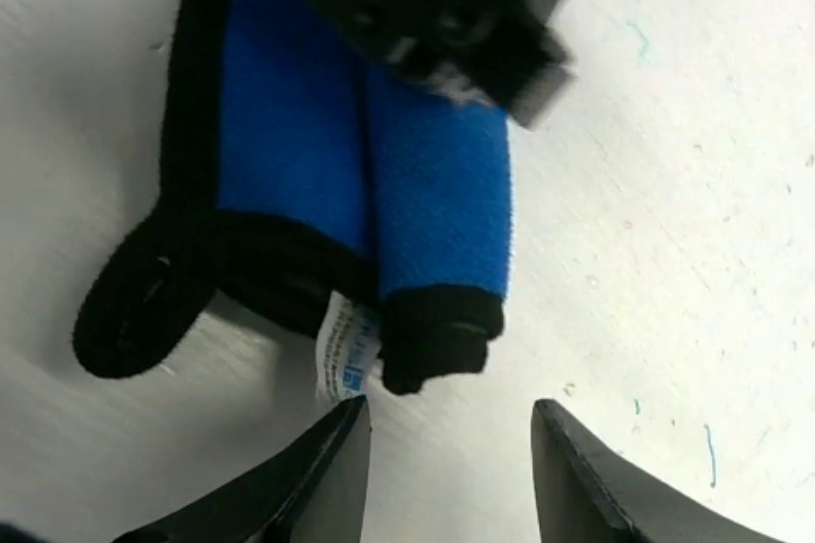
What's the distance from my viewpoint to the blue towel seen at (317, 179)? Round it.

The depth is 6 in.

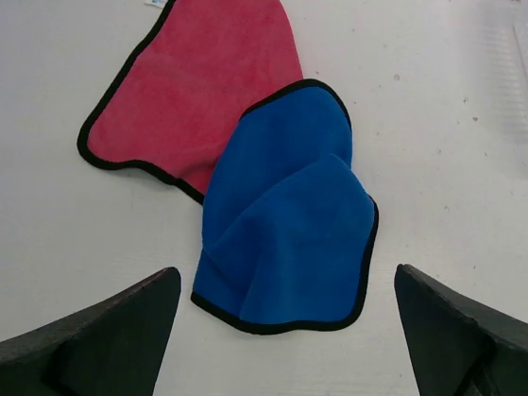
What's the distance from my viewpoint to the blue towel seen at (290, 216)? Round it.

The depth is 13 in.

